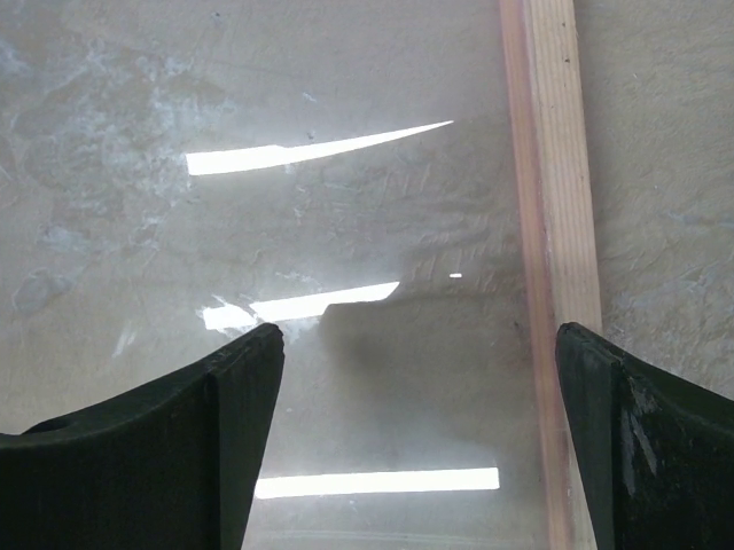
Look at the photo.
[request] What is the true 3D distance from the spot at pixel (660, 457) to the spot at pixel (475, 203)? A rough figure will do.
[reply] Somewhere around 0.11 metres.
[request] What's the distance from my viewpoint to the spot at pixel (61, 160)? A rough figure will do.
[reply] The depth is 0.20 metres.
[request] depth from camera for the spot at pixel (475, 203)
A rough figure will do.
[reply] Around 0.17 metres.
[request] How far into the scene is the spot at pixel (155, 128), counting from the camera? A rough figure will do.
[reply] It's about 0.19 metres away.
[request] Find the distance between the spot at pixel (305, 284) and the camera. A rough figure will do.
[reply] It's 0.18 metres away.
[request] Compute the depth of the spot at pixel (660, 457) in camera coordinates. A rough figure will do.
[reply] Somewhere near 0.08 metres.
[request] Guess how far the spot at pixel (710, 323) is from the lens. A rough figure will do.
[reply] Its depth is about 0.16 metres.
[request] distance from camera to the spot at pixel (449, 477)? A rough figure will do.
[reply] The spot at pixel (449, 477) sits about 0.18 metres away.
